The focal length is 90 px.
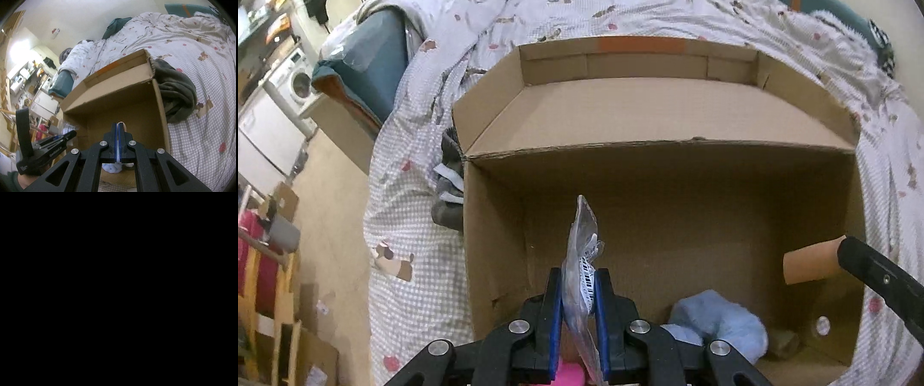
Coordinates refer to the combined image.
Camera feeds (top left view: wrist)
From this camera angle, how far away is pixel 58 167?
0.044 m

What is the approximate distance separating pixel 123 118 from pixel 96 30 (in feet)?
5.069

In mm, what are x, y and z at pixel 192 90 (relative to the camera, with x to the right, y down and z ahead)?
(178, -29, 157)

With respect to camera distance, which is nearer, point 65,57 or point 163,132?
point 163,132

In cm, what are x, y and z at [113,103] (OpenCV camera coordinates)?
(-0.9, 0.2, 22.3)

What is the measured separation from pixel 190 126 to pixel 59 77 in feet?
2.602

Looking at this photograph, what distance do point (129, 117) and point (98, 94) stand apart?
107mm

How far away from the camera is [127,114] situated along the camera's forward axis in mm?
253

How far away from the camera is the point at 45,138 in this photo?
0.163 m

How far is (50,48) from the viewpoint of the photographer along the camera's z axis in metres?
1.186

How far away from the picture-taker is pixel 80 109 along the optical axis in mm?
240

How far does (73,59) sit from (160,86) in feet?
2.761

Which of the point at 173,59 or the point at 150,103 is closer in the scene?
the point at 150,103

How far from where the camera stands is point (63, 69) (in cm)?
62.5

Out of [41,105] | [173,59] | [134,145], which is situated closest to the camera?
[134,145]

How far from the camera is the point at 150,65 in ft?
0.441

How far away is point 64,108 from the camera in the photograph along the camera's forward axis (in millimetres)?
274
